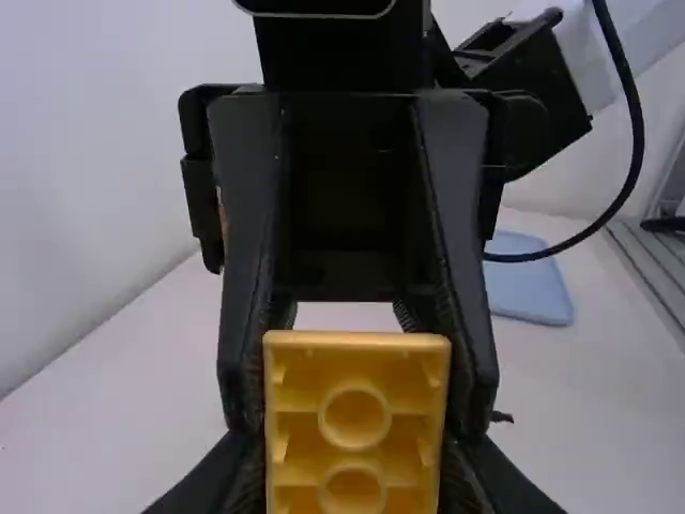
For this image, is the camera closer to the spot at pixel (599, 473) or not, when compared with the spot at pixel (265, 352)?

No

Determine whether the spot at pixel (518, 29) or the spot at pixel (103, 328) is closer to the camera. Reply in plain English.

The spot at pixel (518, 29) sits closer.

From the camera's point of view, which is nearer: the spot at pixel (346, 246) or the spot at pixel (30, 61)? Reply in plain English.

The spot at pixel (346, 246) is closer to the camera.

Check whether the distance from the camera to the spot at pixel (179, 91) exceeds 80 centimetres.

No

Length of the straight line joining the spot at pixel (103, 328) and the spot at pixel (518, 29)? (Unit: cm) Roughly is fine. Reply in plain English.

My estimate is 49 centimetres.

